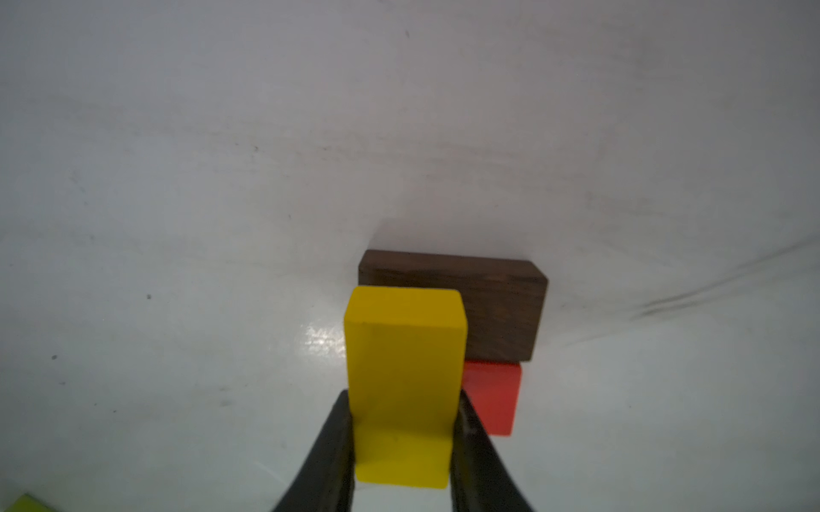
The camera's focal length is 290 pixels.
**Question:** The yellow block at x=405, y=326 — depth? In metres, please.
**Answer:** I'd say 0.069 m.

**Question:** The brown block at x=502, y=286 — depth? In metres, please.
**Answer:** I'd say 0.090 m.

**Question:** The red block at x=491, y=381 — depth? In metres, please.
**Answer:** I'd say 0.101 m.

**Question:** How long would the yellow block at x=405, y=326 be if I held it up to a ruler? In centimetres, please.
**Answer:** It's about 6.0 cm long.

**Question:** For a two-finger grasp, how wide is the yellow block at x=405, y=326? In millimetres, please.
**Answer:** roughly 29 mm

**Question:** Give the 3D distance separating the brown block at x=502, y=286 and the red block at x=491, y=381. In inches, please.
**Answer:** Roughly 1.4 in in a straight line.

